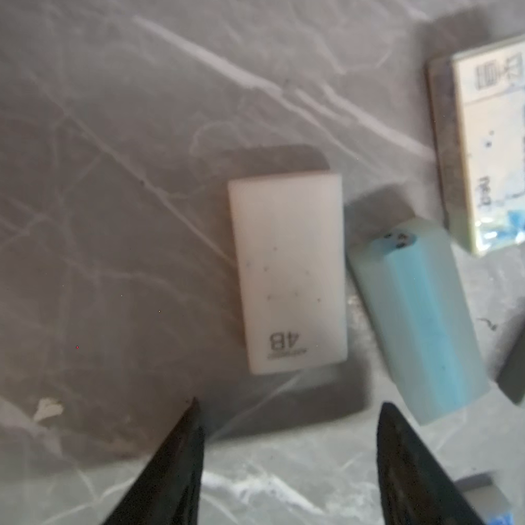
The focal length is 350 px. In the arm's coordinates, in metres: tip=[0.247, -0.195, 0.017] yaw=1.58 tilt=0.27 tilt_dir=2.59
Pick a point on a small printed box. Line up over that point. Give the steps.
Small printed box: pixel (479, 80)
Going straight down, the gripper lands at: (291, 409)
Gap right in the picture ≈ 0.037 m
Gap up in the picture ≈ 0.082 m
Picture right, in the arm's axes = (cos(yaw), sin(yaw)) = (cos(1.58), sin(1.58)) = (-0.009, 1.000)
Picture up, in the arm's axes = (-sin(yaw), cos(yaw)) = (-1.000, -0.009)
Move = gap right × picture right + gap up × picture up = 0.037 × (-0.009, 1.000) + 0.082 × (-1.000, -0.009) = (-0.082, 0.036) m
Goal = tip + move = (0.247, -0.195) + (-0.082, 0.036) = (0.165, -0.159) m
Length of the move = √((-0.082)² + 0.036²) = 0.090 m
Lined up already (within 0.02 m)? 0.090 ≥ 0.02, so no
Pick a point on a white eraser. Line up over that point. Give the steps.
White eraser: pixel (285, 208)
Going straight down, the gripper lands at: (291, 409)
Gap right in the picture ≈ -0.002 m
Gap up in the picture ≈ 0.057 m
Picture right, in the arm's axes = (cos(yaw), sin(yaw)) = (cos(1.58), sin(1.58)) = (-0.009, 1.000)
Picture up, in the arm's axes = (-sin(yaw), cos(yaw)) = (-1.000, -0.009)
Move = gap right × picture right + gap up × picture up = -0.002 × (-0.009, 1.000) + 0.057 × (-1.000, -0.009) = (-0.057, -0.003) m
Goal = tip + move = (0.247, -0.195) + (-0.057, -0.003) = (0.190, -0.198) m
Length of the move = √((-0.057)² + (-0.003)²) = 0.057 m
Lined up already (within 0.02 m)? 0.057 ≥ 0.02, so no
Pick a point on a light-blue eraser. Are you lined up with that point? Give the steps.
Light-blue eraser: pixel (403, 266)
Going straight down, the gripper lands at: (291, 409)
Gap right in the picture ≈ 0.022 m
Gap up in the picture ≈ 0.045 m
Picture right, in the arm's axes = (cos(yaw), sin(yaw)) = (cos(1.58), sin(1.58)) = (-0.009, 1.000)
Picture up, in the arm's axes = (-sin(yaw), cos(yaw)) = (-1.000, -0.009)
Move = gap right × picture right + gap up × picture up = 0.022 × (-0.009, 1.000) + 0.045 × (-1.000, -0.009) = (-0.045, 0.022) m
Goal = tip + move = (0.247, -0.195) + (-0.045, 0.022) = (0.202, -0.173) m
Length of the move = √((-0.045)² + 0.022²) = 0.050 m
Lined up (within 0.02 m)? 0.050 ≥ 0.02, so no
